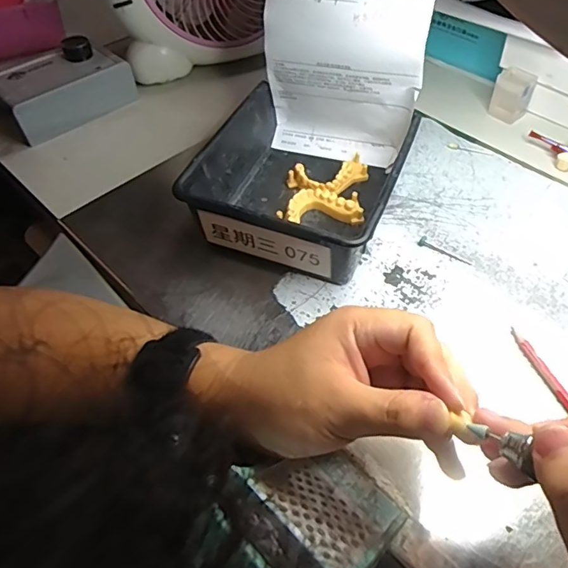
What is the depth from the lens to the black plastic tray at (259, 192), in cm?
44.7
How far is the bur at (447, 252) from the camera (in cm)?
43.9
